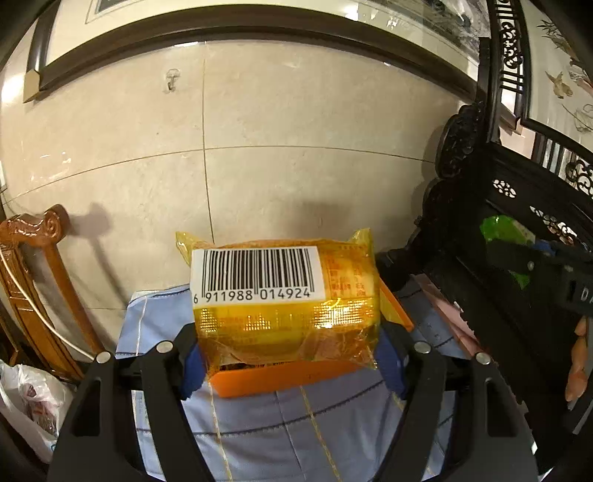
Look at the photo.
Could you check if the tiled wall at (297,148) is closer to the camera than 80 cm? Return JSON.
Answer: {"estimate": true}
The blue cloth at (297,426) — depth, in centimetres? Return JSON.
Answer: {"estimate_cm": 28.2}
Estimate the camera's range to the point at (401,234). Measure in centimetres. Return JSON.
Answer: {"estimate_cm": 58.1}
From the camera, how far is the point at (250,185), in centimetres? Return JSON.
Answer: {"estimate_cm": 42.1}
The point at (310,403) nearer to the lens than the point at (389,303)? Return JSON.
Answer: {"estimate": true}
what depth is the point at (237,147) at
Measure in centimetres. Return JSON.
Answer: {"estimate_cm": 37.4}
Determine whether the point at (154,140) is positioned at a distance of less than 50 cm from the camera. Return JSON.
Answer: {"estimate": true}
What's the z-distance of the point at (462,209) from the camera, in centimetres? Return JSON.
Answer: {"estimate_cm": 43.7}
